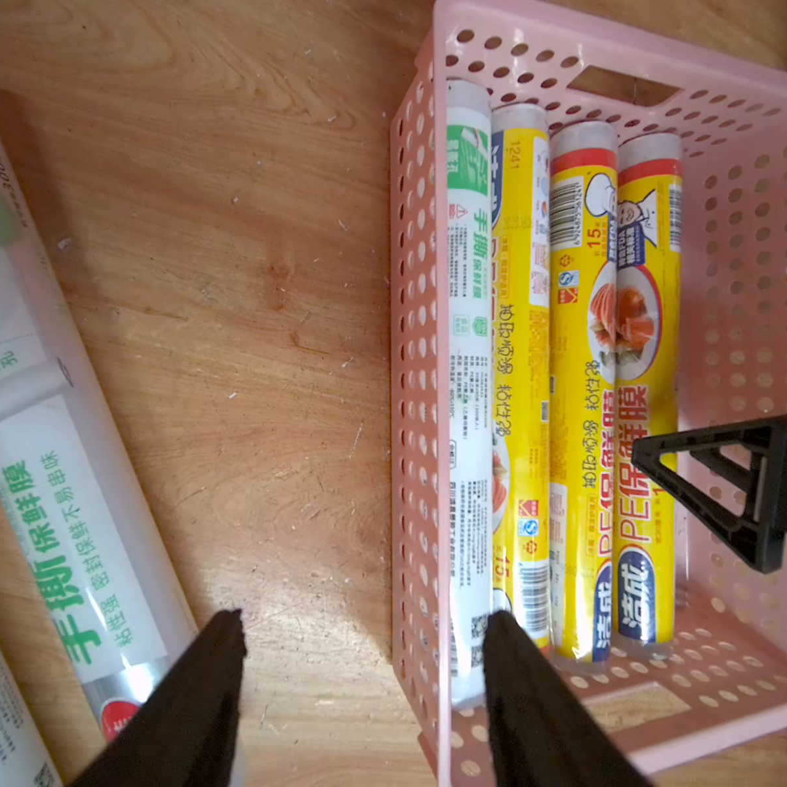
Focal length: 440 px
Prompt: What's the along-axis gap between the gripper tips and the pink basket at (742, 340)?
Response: Around 214 millimeters to go.

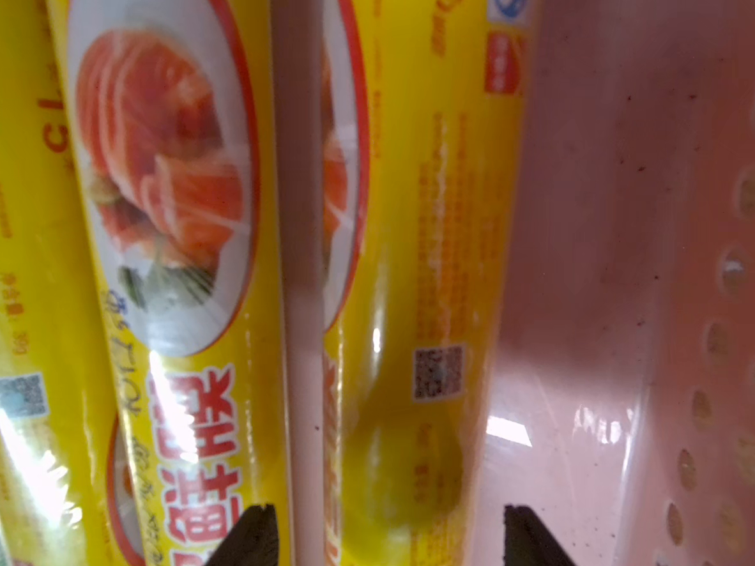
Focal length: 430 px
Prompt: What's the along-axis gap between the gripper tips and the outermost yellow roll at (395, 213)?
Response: Around 7 millimeters to go.

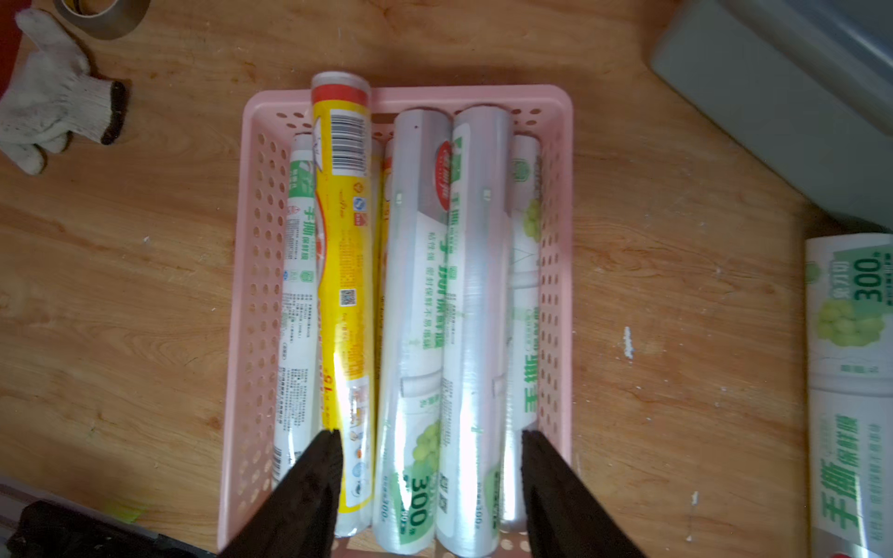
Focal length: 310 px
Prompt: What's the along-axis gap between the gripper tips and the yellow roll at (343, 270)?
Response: Around 143 millimeters to go.

